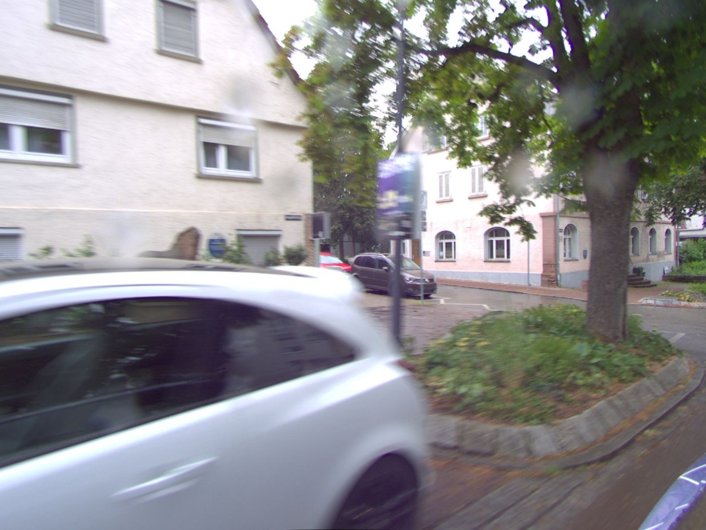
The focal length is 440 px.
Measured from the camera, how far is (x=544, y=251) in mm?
20957

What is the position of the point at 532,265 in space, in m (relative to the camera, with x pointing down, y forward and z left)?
(0.02, 22.46, -9.09)

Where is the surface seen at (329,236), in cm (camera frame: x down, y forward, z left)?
(-73, 1173, 63)

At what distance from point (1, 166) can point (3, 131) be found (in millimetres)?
803

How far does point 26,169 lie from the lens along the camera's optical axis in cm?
857

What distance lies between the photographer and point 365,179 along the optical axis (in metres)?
34.4

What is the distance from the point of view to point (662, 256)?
29.7m

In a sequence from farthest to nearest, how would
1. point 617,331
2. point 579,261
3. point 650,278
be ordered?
point 650,278, point 579,261, point 617,331

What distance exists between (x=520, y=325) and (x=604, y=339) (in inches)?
51.3

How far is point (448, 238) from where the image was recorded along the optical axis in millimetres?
25568

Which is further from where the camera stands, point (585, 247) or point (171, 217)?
point (585, 247)

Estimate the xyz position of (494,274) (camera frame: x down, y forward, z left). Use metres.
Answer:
(0.49, 22.91, -7.35)

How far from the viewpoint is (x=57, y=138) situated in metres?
9.09

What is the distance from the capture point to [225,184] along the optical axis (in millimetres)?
10974

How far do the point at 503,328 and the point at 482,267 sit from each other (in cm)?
1764

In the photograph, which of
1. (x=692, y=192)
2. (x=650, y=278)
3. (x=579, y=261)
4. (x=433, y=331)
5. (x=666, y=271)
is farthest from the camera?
(x=666, y=271)

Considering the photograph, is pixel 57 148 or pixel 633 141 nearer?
pixel 633 141

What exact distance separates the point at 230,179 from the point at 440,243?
677 inches

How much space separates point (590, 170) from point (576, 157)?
1.10 feet

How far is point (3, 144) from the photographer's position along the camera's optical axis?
8.60 m

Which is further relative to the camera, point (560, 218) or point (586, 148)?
point (560, 218)

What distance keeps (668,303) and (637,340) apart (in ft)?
38.0

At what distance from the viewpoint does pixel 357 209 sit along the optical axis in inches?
1304
